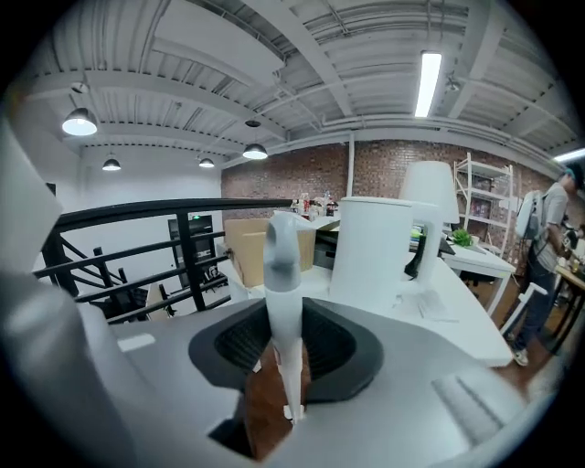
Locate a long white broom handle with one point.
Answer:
(281, 256)

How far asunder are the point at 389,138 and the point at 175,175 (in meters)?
6.614

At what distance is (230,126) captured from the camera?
2.995m

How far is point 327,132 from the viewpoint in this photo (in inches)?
109.76

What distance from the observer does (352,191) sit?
281.2cm

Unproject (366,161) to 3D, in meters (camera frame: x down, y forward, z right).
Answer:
(-1.480, 2.509, 1.637)

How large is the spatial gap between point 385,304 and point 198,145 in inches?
241.18

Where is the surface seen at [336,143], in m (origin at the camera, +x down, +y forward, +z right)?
(-2.052, 2.794, 1.099)

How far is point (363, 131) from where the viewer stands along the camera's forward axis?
2.381 m

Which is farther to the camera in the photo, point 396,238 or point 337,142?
point 337,142

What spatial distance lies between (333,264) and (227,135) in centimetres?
487.0

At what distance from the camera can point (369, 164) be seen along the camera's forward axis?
2.495 m

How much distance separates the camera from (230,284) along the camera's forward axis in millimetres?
465

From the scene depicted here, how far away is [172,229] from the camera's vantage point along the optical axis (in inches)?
176.60

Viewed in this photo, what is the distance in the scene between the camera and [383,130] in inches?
84.53

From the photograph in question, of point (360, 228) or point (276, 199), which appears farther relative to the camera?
point (276, 199)

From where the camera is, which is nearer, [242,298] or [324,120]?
[242,298]

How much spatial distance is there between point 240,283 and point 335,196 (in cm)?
311.3
